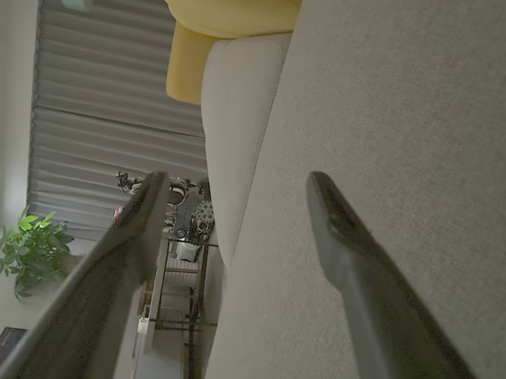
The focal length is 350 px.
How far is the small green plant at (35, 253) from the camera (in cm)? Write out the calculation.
Physical size ≈ 65.1 cm
Endpoints: (18, 221), (48, 278)
Apparent size = √((48 − 18)² + (278 − 221)²) = 64 px
Depth = focal length × physical size / apparent size = 350 × 65.1 / 64 = 356.0 cm
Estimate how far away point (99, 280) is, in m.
0.069
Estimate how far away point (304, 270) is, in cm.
26.9
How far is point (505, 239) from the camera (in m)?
0.132
